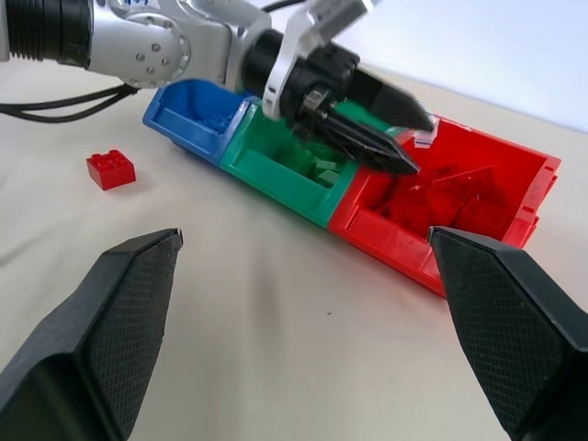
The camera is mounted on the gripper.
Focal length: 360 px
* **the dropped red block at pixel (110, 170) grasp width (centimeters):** 4
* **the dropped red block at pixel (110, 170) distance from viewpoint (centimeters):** 32
